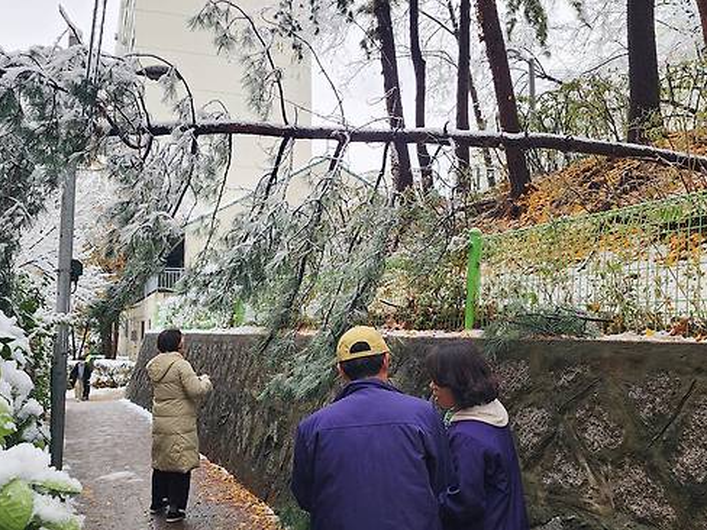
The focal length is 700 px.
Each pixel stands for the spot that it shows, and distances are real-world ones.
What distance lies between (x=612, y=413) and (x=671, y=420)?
332 mm

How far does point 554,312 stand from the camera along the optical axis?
13.5ft

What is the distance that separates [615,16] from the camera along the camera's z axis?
51.0ft

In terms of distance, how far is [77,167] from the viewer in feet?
13.4

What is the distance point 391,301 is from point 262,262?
1.60 m

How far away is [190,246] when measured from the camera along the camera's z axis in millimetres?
6790

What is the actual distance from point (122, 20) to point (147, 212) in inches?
1032

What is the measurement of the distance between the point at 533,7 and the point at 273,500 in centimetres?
772

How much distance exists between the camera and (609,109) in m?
9.02

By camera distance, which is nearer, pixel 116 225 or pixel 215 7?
pixel 116 225

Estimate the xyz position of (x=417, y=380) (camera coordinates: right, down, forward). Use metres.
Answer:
(0.46, 0.83, 5.07)

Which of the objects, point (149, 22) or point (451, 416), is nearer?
point (451, 416)

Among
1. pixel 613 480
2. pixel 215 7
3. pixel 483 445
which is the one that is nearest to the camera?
pixel 483 445

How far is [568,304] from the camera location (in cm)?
425

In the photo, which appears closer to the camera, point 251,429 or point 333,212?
point 333,212

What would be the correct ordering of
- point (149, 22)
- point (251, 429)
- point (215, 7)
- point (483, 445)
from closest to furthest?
point (483, 445), point (215, 7), point (251, 429), point (149, 22)

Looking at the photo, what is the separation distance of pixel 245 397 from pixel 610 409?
6.00m

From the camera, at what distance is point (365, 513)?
8.06ft

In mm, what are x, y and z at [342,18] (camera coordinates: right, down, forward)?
(-165, -3705, 10453)

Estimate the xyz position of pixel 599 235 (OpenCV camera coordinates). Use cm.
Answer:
(148, -18, 426)

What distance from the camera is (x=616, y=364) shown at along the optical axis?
11.4 ft

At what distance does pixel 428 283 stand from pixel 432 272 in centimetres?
17

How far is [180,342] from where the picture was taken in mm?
6535
